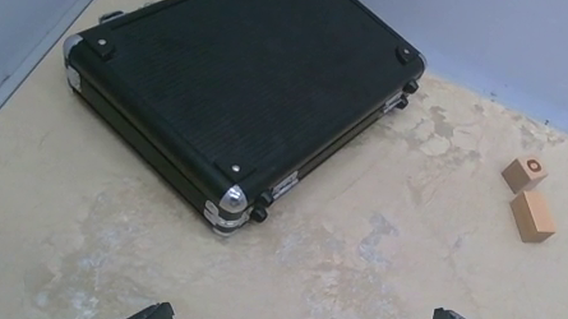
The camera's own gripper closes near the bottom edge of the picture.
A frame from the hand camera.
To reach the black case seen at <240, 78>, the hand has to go left.
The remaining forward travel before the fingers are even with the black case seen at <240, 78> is 31 centimetres.
